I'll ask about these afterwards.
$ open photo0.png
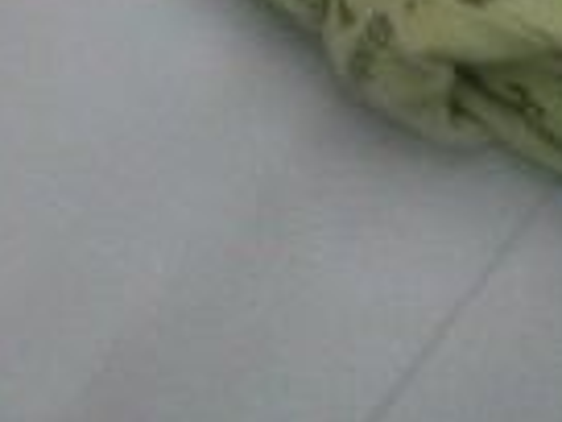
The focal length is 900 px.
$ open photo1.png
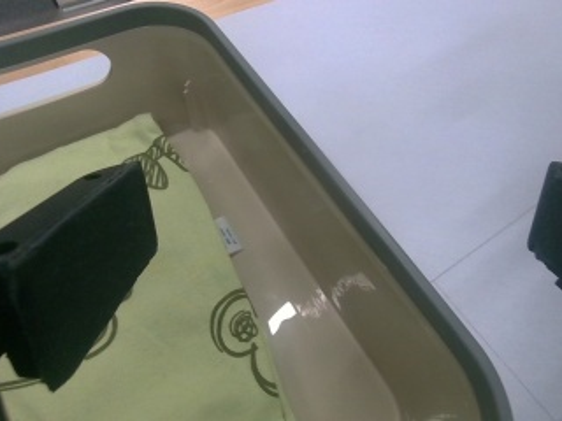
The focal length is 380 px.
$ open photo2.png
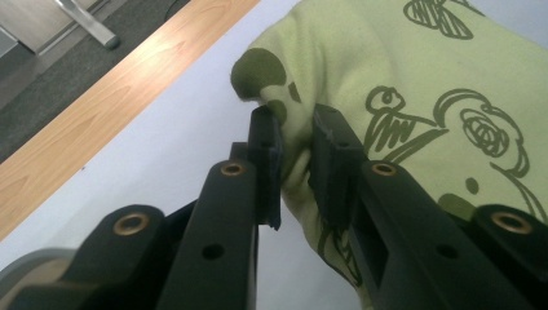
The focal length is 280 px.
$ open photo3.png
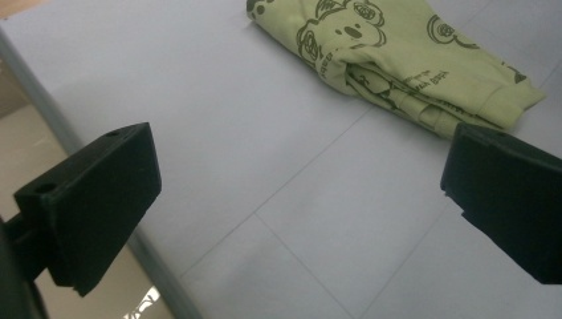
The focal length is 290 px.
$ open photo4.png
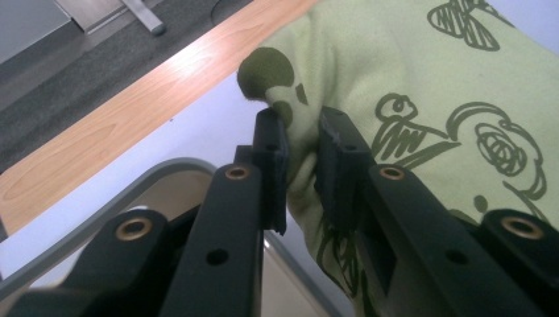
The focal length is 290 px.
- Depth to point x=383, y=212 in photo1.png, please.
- 0.247 m
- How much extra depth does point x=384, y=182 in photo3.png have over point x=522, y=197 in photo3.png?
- 0.147 m
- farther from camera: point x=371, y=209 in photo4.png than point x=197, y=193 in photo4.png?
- no
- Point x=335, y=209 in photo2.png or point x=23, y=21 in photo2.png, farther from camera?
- point x=23, y=21 in photo2.png
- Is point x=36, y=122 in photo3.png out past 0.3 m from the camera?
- no
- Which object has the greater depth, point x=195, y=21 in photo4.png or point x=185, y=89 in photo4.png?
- point x=195, y=21 in photo4.png
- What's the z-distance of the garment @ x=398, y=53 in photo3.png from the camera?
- 0.234 m
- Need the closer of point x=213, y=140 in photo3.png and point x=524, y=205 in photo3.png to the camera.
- point x=524, y=205 in photo3.png
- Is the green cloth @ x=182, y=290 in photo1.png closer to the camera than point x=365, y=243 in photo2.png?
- no
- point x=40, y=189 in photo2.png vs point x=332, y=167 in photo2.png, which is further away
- point x=40, y=189 in photo2.png
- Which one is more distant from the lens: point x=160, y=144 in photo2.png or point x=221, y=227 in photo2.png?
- point x=160, y=144 in photo2.png
